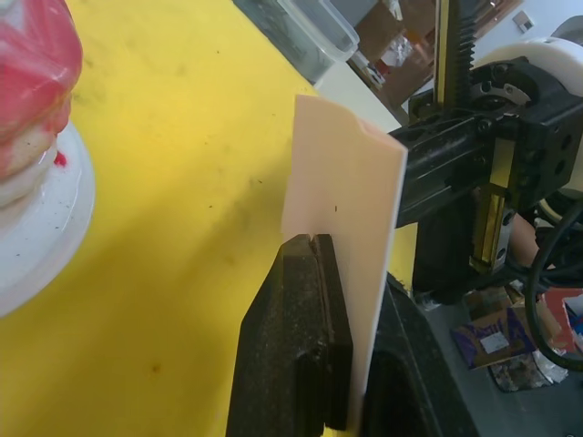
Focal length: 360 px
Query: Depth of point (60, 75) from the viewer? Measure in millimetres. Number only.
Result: 99
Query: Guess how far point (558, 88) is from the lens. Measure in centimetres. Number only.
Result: 12.6
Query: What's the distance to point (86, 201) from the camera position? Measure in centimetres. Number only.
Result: 13.4
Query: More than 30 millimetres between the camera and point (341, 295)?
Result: yes
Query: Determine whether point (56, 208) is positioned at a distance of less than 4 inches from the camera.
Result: no
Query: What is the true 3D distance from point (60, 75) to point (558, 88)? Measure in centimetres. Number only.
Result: 16.2
